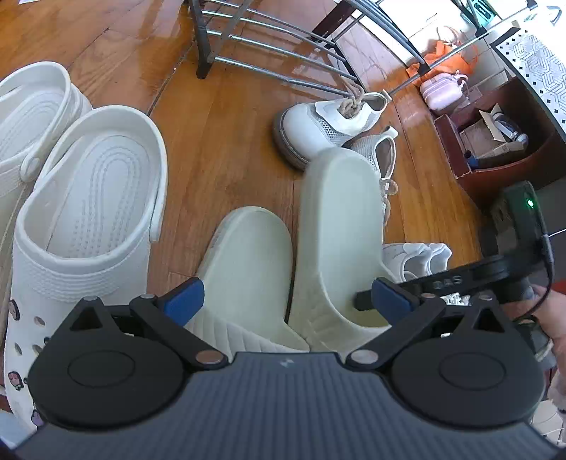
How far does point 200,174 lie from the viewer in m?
0.250

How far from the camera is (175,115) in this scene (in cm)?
25.4

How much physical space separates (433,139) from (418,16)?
729mm

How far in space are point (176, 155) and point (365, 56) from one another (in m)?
0.897

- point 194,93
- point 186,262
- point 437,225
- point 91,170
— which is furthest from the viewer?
point 437,225

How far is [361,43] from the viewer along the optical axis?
88.3 cm

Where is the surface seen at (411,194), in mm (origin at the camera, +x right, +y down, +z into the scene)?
(288, -65, 556)

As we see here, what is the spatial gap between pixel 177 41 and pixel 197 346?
396 millimetres

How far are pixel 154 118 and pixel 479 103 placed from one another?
4.421 ft

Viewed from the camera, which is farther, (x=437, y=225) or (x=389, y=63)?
(x=389, y=63)

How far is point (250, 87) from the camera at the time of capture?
0.345m

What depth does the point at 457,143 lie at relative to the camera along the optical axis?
3.159 feet

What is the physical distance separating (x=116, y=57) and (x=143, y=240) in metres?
0.258

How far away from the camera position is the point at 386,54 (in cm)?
107.8

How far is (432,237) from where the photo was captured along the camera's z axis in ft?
1.834

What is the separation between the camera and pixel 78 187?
148 millimetres

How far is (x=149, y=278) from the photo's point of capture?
0.187 meters

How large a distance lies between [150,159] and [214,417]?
17.3 cm

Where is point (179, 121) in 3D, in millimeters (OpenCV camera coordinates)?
(-115, -109, 254)

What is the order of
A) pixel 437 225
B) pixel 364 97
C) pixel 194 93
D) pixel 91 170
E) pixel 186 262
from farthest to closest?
1. pixel 437 225
2. pixel 364 97
3. pixel 194 93
4. pixel 186 262
5. pixel 91 170

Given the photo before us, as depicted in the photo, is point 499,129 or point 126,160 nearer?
point 126,160

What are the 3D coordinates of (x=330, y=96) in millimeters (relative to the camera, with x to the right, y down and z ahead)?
(91, -255, 485)
